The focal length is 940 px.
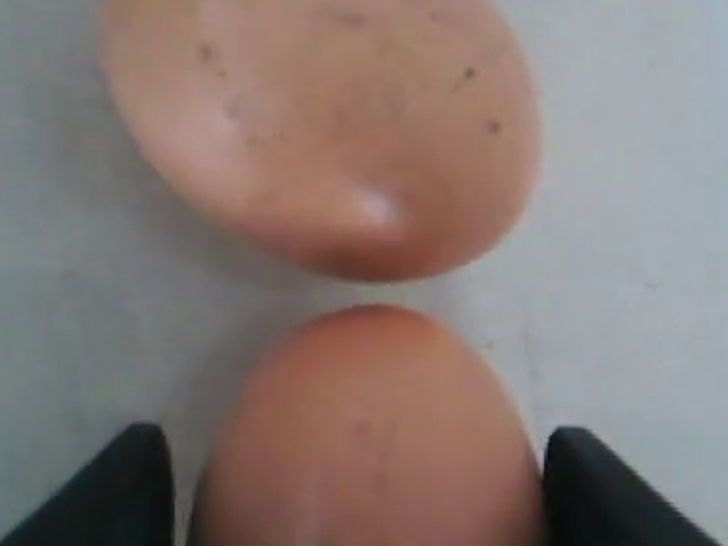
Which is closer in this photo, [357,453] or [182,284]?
[357,453]

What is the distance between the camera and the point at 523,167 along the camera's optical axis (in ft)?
0.36

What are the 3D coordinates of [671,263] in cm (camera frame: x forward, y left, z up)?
(16.0, -5.2, 0.2)

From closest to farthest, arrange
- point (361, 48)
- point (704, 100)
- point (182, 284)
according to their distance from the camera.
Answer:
point (361, 48) < point (182, 284) < point (704, 100)

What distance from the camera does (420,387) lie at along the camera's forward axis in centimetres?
10.3

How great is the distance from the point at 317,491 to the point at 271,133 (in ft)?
0.12

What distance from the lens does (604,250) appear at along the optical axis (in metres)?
0.16

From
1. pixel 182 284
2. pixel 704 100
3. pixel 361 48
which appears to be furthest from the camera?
pixel 704 100

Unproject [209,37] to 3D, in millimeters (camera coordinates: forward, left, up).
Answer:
(95, 16, 24)

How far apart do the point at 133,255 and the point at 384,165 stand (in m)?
0.05

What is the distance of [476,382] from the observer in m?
0.11

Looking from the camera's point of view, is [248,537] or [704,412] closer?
[248,537]

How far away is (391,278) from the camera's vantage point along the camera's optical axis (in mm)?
111

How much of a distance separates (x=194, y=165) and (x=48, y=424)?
49mm

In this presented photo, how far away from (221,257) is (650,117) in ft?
0.25

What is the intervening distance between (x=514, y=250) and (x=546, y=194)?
0.01m

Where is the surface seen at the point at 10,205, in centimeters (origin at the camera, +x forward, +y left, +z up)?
(12.9, 4.8, 0.9)

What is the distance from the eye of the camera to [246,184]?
3.88 inches

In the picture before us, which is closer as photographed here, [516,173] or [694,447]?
[516,173]

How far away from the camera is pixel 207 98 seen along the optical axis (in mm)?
96

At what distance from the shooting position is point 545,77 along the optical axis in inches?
6.10

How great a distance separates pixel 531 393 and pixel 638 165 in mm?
43

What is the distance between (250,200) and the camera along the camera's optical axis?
0.10m
